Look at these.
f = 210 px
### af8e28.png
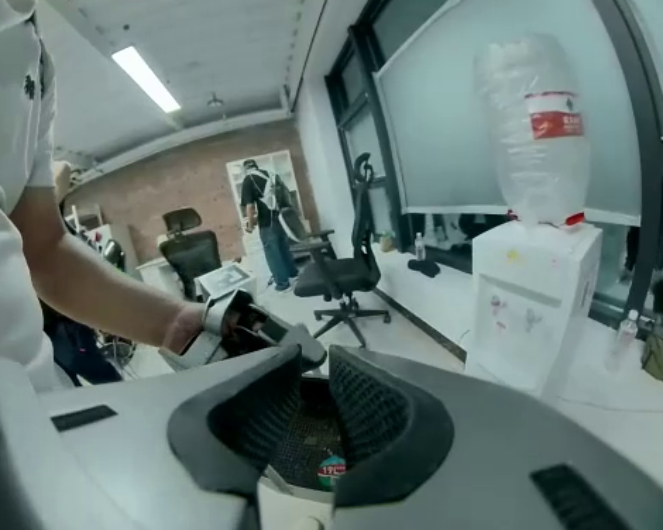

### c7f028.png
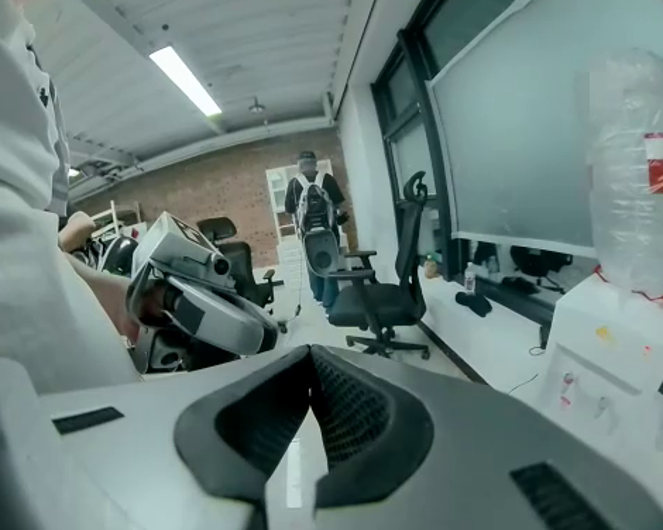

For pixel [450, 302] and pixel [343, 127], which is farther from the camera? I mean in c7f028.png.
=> pixel [343, 127]
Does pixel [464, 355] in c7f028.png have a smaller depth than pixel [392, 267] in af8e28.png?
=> Yep.
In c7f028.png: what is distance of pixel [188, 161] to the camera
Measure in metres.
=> 2.85
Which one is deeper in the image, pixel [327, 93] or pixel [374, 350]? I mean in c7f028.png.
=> pixel [327, 93]
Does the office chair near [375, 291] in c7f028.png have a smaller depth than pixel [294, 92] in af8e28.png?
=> Yep.
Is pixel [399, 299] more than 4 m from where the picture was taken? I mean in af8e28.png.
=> Nope.
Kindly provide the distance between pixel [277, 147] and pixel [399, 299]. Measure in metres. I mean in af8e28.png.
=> 2.94
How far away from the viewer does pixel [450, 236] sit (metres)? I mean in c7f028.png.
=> 1.54
